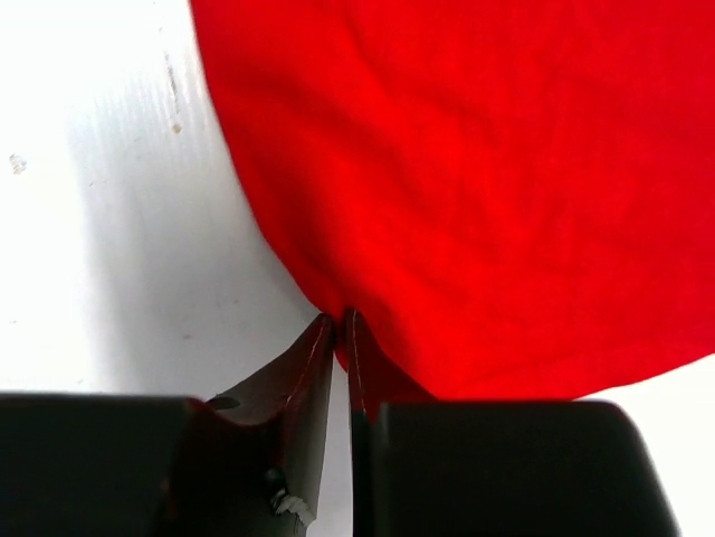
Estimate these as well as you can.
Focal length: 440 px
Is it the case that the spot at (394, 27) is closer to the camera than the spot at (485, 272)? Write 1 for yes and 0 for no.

1

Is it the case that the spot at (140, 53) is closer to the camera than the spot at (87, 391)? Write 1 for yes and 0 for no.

1

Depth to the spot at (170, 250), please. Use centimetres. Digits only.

13.9

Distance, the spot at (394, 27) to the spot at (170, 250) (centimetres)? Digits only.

9.6

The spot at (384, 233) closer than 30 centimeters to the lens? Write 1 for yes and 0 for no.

1

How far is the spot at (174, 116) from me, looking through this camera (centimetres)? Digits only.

12.9

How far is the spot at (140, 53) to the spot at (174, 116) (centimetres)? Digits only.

1.9

